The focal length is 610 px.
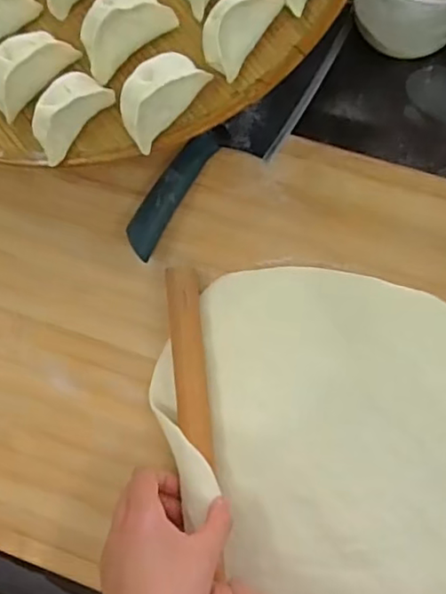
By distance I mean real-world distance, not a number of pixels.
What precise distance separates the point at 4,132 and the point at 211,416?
0.876ft

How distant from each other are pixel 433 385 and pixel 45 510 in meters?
0.329

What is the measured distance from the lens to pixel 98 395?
1.651 ft

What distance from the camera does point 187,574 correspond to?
0.400m

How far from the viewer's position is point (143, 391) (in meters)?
0.500

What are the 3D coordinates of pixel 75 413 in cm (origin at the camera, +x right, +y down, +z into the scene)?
(-12.3, 9.7, 50.2)

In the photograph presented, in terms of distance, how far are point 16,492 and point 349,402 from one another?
287 mm

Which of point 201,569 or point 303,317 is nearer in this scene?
point 201,569

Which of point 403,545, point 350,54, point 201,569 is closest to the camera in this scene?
point 201,569

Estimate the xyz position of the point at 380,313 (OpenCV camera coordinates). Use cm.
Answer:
(12.2, 1.3, 47.4)

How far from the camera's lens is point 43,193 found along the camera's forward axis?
0.526m

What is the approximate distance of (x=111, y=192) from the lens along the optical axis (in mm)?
524

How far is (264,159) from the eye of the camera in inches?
20.22

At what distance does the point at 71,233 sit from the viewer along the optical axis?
1.734ft

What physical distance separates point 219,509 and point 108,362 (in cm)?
15.1

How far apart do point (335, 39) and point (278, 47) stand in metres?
0.146

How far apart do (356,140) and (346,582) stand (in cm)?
36.3

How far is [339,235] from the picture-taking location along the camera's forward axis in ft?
1.659

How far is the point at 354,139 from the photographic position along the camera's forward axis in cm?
52.7

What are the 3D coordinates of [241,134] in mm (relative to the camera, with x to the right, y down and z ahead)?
(15, -137, 516)

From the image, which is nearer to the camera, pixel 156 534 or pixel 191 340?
pixel 156 534

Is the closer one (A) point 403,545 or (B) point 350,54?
(A) point 403,545

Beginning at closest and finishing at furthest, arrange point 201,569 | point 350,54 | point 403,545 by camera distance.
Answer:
point 201,569 → point 403,545 → point 350,54
